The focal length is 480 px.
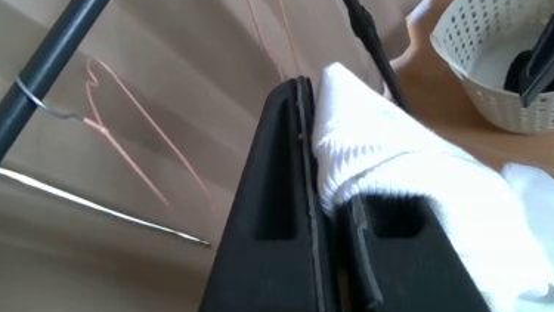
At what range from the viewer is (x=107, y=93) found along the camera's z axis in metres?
0.761

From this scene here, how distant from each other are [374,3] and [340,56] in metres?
0.190

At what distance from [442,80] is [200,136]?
2.930 feet

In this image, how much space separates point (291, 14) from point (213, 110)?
0.974 ft

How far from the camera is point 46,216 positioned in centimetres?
73.9

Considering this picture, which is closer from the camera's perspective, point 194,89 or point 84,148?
point 84,148

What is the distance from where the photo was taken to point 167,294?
105.1 centimetres

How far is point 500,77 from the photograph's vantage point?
1404mm

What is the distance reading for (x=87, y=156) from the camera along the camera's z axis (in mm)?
756

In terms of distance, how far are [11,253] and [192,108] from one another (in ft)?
1.248

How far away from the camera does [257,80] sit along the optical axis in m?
1.050

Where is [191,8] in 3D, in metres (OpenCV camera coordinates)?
(-0.148, -0.257, 0.825)

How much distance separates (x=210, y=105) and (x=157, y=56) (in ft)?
0.592

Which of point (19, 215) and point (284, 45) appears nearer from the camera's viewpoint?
point (19, 215)

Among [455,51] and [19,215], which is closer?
[19,215]

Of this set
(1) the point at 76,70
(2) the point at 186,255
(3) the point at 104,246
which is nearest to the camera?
(1) the point at 76,70

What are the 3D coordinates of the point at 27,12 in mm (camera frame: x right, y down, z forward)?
(-315, -181, 596)

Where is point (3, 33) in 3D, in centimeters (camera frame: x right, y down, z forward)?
(-34.0, -15.3, 59.1)

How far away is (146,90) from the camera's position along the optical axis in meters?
0.804

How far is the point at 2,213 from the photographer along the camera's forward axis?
690 millimetres

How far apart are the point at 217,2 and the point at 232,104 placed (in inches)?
10.62

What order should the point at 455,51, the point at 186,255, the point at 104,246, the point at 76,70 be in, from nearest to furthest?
the point at 76,70 < the point at 104,246 < the point at 186,255 < the point at 455,51

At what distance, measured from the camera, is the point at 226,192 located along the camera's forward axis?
1120 mm
